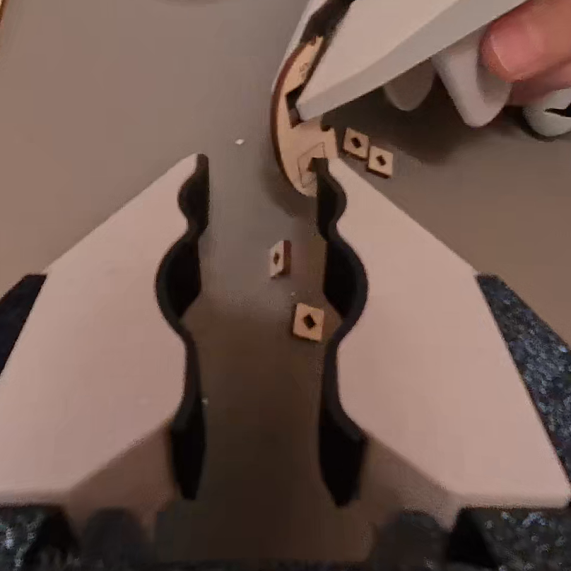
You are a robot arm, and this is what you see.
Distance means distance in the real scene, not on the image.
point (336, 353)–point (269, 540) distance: 8.6 centimeters
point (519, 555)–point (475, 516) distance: 0.5 centimeters
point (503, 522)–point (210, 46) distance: 16.4 centimeters
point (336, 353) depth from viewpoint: 8.4 centimeters
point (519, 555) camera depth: 6.3 centimeters
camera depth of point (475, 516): 6.6 centimeters
